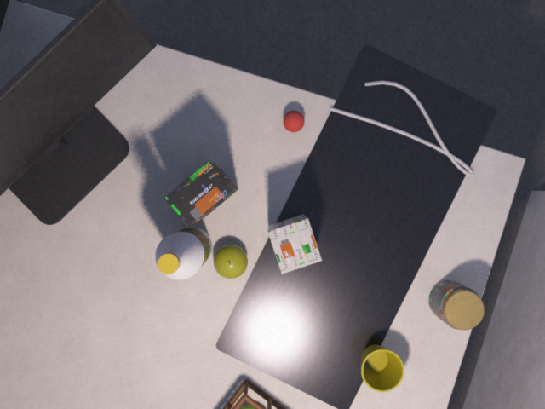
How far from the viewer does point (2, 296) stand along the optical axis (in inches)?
52.32

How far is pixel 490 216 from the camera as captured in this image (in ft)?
4.349

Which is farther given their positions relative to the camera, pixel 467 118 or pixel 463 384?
pixel 463 384

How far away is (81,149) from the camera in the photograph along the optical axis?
1313mm

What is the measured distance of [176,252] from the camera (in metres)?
1.063

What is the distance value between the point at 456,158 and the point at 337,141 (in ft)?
0.727

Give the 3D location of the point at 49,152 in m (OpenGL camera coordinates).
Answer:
(-0.396, 0.093, -1.262)

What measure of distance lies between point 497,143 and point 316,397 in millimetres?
963

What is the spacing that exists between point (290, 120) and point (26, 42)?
0.513m

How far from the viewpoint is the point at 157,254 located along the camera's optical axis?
1.126 metres

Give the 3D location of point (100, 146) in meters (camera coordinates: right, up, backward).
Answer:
(-0.317, 0.108, -1.313)

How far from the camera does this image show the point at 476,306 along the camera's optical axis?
3.982 ft

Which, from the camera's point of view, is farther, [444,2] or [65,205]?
[444,2]

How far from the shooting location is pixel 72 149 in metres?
1.313

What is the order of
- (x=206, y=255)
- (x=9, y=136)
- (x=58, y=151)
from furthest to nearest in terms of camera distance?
(x=58, y=151) > (x=206, y=255) > (x=9, y=136)

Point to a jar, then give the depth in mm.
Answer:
(456, 305), 1214 mm

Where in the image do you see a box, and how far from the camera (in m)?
(201,193), 1.142 m

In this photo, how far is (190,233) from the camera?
1179 mm

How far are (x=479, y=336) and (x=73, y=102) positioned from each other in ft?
4.345
